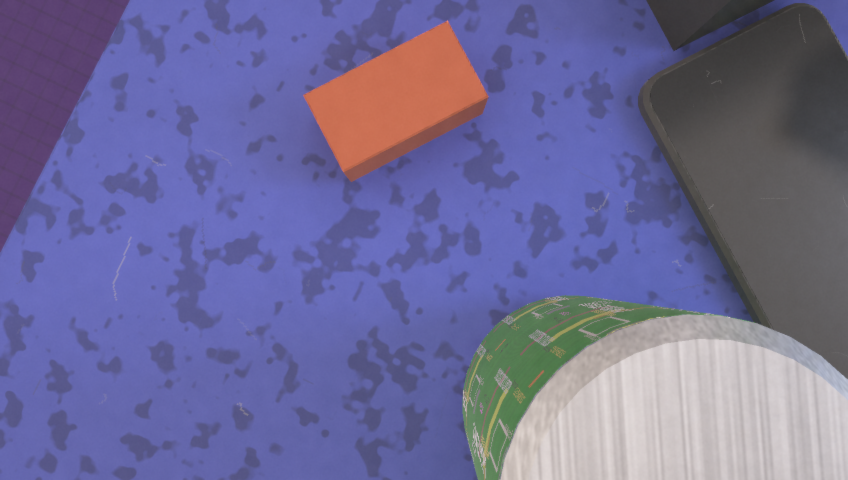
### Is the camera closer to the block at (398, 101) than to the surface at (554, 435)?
no

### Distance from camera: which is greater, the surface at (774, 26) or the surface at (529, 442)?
The surface at (774, 26) is farther.

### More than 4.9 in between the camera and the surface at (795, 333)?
yes

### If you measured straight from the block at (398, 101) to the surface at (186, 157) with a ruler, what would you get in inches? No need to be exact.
My estimate is 3 in.

